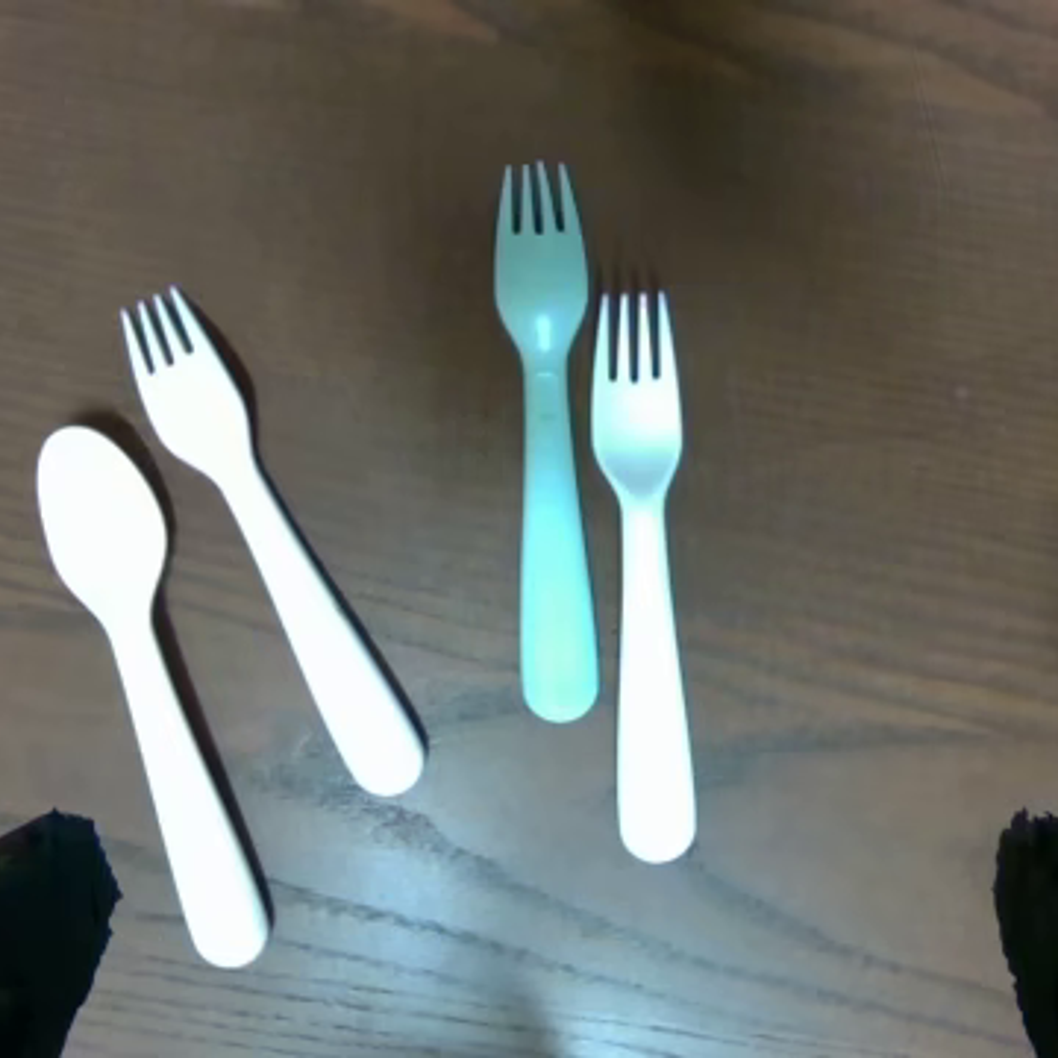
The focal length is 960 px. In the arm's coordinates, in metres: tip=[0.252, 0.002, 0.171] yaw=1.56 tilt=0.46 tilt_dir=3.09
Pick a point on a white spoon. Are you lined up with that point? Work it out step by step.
White spoon: pixel (107, 533)
Spot straight below the gripper: (524, 648)
Gap right in the image ≈ -0.119 m
Gap up in the image ≈ 0.032 m
Image right, in the arm's axes = (cos(yaw), sin(yaw)) = (cos(1.56), sin(1.56)) = (0.011, 1.000)
Image up, in the arm's axes = (-sin(yaw), cos(yaw)) = (-1.000, 0.011)
Move = gap right × image right + gap up × image up = -0.119 × (0.011, 1.000) + 0.032 × (-1.000, 0.011) = (-0.033, -0.119) m
Target = tip + move = (0.252, 0.002) + (-0.033, -0.119) = (0.219, -0.117) m
Distance to move = √((-0.033)² + (-0.119)²) = 0.123 m
Lined up (within 0.02 m)? 0.123 ≥ 0.02, so no
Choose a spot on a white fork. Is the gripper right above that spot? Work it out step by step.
White fork: pixel (636, 368)
Spot straight below the gripper: (524, 648)
Gap right in the image ≈ 0.030 m
Gap up in the image ≈ 0.081 m
Image right, in the arm's axes = (cos(yaw), sin(yaw)) = (cos(1.56), sin(1.56)) = (0.011, 1.000)
Image up, in the arm's axes = (-sin(yaw), cos(yaw)) = (-1.000, 0.011)
Move = gap right × image right + gap up × image up = 0.030 × (0.011, 1.000) + 0.081 × (-1.000, 0.011) = (-0.081, 0.031) m
Target = tip + move = (0.252, 0.002) + (-0.081, 0.031) = (0.171, 0.033) m
Distance to move = √((-0.081)² + 0.031²) = 0.087 m
Lined up (within 0.02 m)? 0.087 ≥ 0.02, so no
